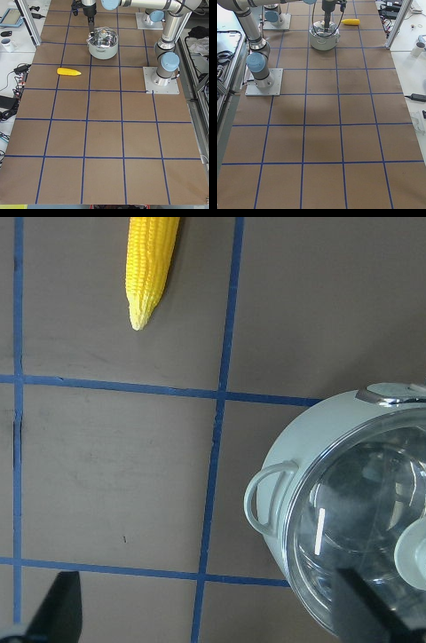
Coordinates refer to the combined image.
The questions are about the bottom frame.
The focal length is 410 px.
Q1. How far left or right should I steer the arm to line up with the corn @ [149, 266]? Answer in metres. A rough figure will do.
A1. 0.03 metres left.

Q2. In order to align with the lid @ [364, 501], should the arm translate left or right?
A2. Right.

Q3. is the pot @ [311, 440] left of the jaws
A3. No.

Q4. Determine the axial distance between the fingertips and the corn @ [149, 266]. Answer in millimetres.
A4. Around 282 millimetres.

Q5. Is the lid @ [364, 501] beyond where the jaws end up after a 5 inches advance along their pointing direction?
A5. Yes.

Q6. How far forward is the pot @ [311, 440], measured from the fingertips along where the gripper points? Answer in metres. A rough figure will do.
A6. Around 0.23 metres.

